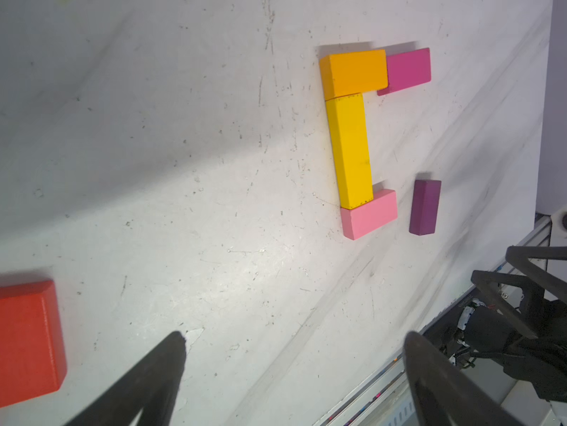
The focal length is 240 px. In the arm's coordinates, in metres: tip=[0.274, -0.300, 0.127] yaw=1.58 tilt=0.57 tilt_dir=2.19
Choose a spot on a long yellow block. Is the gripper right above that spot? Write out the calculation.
Long yellow block: pixel (344, 108)
Going straight down, the gripper lands at: (234, 258)
Error right in the picture ≈ 0.090 m
Error up in the picture ≈ 0.111 m
Picture right, in the arm's axes = (cos(yaw), sin(yaw)) = (cos(1.58), sin(1.58)) = (-0.009, 1.000)
Picture up, in the arm's axes = (-sin(yaw), cos(yaw)) = (-1.000, -0.009)
Move = error right × picture right + error up × picture up = 0.090 × (-0.009, 1.000) + 0.111 × (-1.000, -0.009) = (-0.112, 0.089) m
New position = tip + move = (0.274, -0.300) + (-0.112, 0.089) = (0.162, -0.211) m
Distance to move = √((-0.112)² + 0.089²) = 0.143 m
Lined up (within 0.02 m)? 0.143 ≥ 0.02, so no
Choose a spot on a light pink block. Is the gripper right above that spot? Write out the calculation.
Light pink block: pixel (363, 219)
Going straight down, the gripper lands at: (234, 258)
Error right in the picture ≈ 0.120 m
Error up in the picture ≈ 0.021 m
Picture right, in the arm's axes = (cos(yaw), sin(yaw)) = (cos(1.58), sin(1.58)) = (-0.009, 1.000)
Picture up, in the arm's axes = (-sin(yaw), cos(yaw)) = (-1.000, -0.009)
Move = error right × picture right + error up × picture up = 0.120 × (-0.009, 1.000) + 0.021 × (-1.000, -0.009) = (-0.022, 0.120) m
New position = tip + move = (0.274, -0.300) + (-0.022, 0.120) = (0.252, -0.180) m
Distance to move = √((-0.022)² + 0.120²) = 0.122 m
Lined up (within 0.02 m)? 0.122 ≥ 0.02, so no
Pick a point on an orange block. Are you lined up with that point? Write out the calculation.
Orange block: pixel (32, 327)
Going straight down, the gripper lands at: (234, 258)
Error right in the picture ≈ -0.112 m
Error up in the picture ≈ -0.014 m
Picture right, in the arm's axes = (cos(yaw), sin(yaw)) = (cos(1.58), sin(1.58)) = (-0.009, 1.000)
Picture up, in the arm's axes = (-sin(yaw), cos(yaw)) = (-1.000, -0.009)
Move = error right × picture right + error up × picture up = -0.112 × (-0.009, 1.000) + (-0.014) × (-1.000, -0.009) = (0.015, -0.112) m
New position = tip + move = (0.274, -0.300) + (0.015, -0.112) = (0.289, -0.412) m
Distance to move = √(0.015² + (-0.112)²) = 0.113 m
Lined up (within 0.02 m)? 0.113 ≥ 0.02, so no
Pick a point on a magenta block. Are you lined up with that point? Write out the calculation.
Magenta block: pixel (410, 64)
Going straight down, the gripper lands at: (234, 258)
Error right in the picture ≈ 0.165 m
Error up in the picture ≈ 0.155 m
Picture right, in the arm's axes = (cos(yaw), sin(yaw)) = (cos(1.58), sin(1.58)) = (-0.009, 1.000)
Picture up, in the arm's axes = (-sin(yaw), cos(yaw)) = (-1.000, -0.009)
Move = error right × picture right + error up × picture up = 0.165 × (-0.009, 1.000) + 0.155 × (-1.000, -0.009) = (-0.156, 0.164) m
New position = tip + move = (0.274, -0.300) + (-0.156, 0.164) = (0.118, -0.136) m
Distance to move = √((-0.156)² + 0.164²) = 0.226 m
Lined up (within 0.02 m)? 0.226 ≥ 0.02, so no
